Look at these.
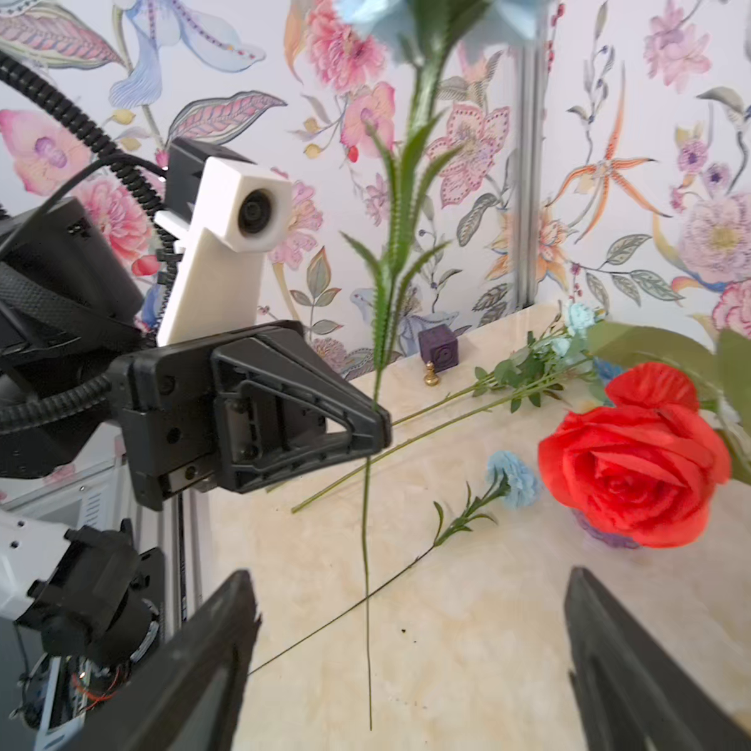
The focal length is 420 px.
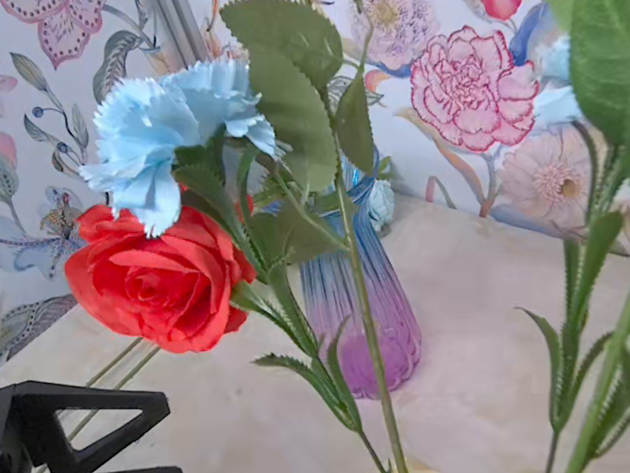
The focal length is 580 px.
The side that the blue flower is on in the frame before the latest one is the right.
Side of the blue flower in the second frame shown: left.
